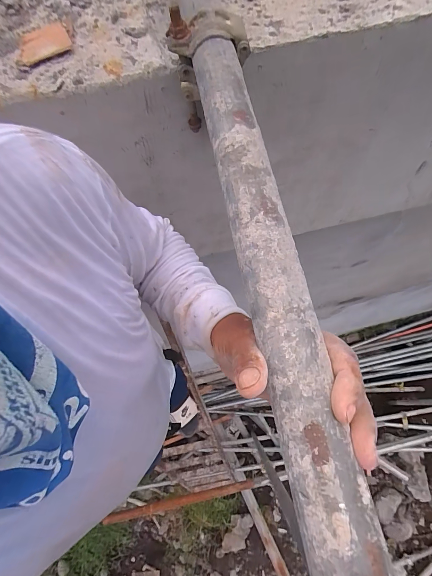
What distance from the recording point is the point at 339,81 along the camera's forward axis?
0.43m

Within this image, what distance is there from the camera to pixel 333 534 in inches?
6.54

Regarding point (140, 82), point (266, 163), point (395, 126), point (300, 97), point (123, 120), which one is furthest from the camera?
point (395, 126)

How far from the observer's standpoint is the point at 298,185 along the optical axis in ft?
2.14

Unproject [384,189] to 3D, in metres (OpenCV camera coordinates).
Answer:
(0.428, -0.249, 0.765)

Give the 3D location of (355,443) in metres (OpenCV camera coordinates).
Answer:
(0.086, 0.096, 0.186)

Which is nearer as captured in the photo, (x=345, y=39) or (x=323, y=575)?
(x=323, y=575)

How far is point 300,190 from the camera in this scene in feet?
2.19

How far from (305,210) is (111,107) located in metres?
0.50

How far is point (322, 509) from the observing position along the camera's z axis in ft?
0.56

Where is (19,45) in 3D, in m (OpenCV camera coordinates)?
(-0.252, -0.311, 0.388)

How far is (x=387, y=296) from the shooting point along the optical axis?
2447 mm

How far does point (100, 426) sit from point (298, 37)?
500 mm

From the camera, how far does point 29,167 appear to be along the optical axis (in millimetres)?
196

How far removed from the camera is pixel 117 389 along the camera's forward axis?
27.3cm

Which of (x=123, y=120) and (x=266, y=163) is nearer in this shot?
(x=266, y=163)

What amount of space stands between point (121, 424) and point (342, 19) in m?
0.55

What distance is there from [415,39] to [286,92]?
19.0 cm

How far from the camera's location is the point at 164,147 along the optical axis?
0.46 m

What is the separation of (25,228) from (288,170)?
1.729ft

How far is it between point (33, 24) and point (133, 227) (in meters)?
0.34

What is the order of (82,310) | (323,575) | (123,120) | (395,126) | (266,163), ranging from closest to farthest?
(323,575) → (82,310) → (266,163) → (123,120) → (395,126)

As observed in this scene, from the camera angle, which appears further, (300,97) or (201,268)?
(300,97)
